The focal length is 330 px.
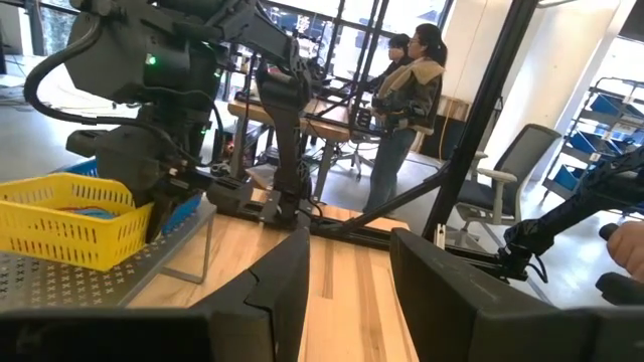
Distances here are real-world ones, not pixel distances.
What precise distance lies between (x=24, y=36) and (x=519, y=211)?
5.707 meters

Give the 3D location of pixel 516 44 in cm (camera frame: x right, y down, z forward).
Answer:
(38.1, -27.6, 63.8)

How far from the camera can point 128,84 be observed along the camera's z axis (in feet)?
0.831

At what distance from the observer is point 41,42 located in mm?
4138

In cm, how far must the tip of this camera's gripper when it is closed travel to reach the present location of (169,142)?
24.9

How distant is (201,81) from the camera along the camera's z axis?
0.317 meters

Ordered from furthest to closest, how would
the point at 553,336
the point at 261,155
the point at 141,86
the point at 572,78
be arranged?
the point at 572,78 > the point at 261,155 > the point at 141,86 > the point at 553,336

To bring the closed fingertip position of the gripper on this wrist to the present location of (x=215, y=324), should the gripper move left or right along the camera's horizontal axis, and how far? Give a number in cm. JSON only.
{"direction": "left", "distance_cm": 2.2}

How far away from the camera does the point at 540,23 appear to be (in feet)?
14.187

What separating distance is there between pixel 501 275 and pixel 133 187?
87.3 cm

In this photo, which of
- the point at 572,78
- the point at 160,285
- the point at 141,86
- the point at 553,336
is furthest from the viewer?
the point at 572,78

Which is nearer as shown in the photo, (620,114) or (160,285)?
(160,285)

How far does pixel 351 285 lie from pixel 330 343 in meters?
0.164

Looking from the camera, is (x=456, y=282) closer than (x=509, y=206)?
Yes

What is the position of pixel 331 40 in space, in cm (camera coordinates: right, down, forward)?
(8.3, -160.6, 363.3)

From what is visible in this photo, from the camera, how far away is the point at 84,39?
24.0cm

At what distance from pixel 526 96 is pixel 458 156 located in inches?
185.13

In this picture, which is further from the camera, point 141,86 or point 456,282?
point 141,86

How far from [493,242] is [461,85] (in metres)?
2.687

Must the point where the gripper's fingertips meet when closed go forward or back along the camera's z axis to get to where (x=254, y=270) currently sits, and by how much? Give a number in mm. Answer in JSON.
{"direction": "back", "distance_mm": 36}

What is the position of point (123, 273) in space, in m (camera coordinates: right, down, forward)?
(-0.219, 0.097, 0.351)

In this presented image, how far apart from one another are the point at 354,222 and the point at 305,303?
2.414ft

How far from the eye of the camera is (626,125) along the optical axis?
412.8 cm

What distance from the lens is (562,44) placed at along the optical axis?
13.698ft

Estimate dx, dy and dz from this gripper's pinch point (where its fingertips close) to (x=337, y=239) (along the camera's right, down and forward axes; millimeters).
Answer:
(24, 123, 721)

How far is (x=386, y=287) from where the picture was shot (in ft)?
2.289

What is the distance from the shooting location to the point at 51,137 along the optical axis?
2.875 meters
